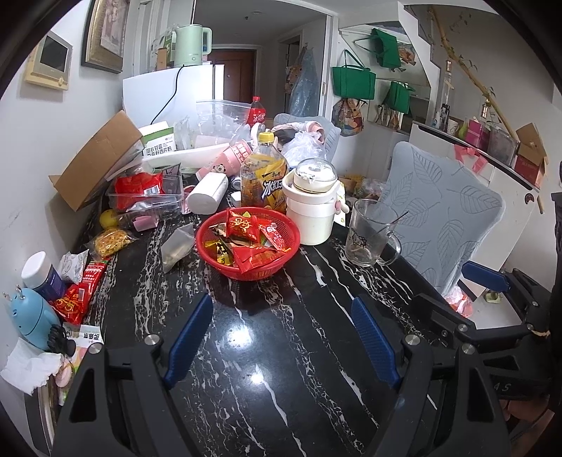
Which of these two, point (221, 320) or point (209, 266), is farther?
point (209, 266)

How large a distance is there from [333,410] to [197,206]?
49.4cm

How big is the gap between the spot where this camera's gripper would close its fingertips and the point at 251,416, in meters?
0.182

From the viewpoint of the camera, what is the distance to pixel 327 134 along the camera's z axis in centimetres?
63.8

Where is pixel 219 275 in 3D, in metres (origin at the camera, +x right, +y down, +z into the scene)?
(-0.106, 0.065, 0.362)

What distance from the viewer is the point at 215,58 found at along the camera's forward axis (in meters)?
2.588

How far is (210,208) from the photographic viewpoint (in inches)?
19.72

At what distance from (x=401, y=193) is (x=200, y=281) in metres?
0.670

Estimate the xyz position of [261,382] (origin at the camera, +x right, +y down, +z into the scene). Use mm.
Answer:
(-23, 178, 222)

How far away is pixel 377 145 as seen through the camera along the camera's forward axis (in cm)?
193.8

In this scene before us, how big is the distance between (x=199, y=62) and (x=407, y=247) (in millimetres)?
1200

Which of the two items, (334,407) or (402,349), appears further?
(334,407)

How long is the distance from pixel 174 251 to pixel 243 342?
19.9cm

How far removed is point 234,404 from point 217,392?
0.026 metres

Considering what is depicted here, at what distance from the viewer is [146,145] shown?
22.40 inches

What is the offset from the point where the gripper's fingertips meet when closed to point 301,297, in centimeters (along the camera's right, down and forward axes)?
(3.4, 6.0, 20.4)

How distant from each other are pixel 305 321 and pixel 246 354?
0.323ft

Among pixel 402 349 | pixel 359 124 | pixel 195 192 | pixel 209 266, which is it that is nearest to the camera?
pixel 402 349

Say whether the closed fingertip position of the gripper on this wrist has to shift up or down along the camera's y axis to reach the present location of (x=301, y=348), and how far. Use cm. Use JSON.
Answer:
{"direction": "down", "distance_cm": 11.4}

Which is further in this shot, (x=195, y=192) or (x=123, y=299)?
(x=195, y=192)

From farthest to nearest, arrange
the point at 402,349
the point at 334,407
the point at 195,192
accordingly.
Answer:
the point at 195,192, the point at 334,407, the point at 402,349

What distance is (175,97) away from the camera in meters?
0.766

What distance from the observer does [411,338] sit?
0.227 feet

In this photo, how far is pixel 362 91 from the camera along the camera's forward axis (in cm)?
159.5

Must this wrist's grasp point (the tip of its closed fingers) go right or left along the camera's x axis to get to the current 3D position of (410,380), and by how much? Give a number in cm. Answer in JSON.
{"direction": "right", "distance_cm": 4.3}

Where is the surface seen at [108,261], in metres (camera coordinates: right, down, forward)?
(-0.369, 0.050, 0.353)

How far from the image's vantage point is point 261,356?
25.1 cm
